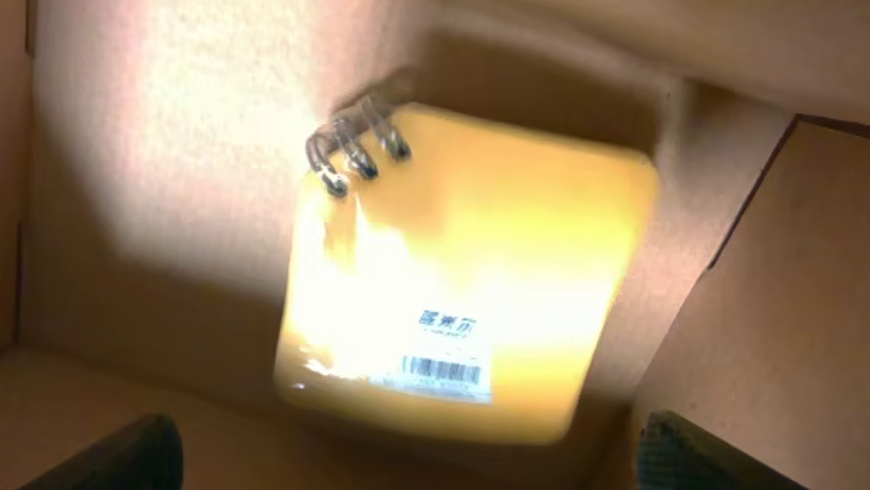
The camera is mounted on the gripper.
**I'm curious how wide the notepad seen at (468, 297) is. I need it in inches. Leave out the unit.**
3.0

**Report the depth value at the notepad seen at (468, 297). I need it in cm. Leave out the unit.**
13.1

